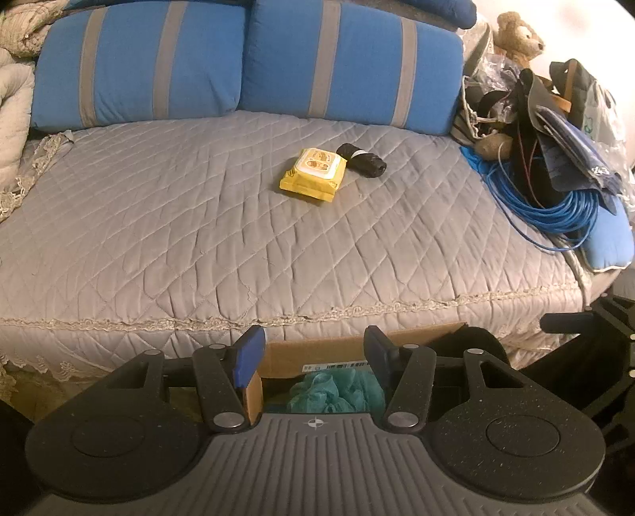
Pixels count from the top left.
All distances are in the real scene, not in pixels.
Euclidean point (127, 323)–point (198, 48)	0.620 m
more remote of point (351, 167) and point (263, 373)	point (351, 167)
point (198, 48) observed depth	0.512 m
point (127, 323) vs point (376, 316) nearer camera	point (127, 323)
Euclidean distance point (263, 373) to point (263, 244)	0.164 m
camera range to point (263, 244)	0.382 m
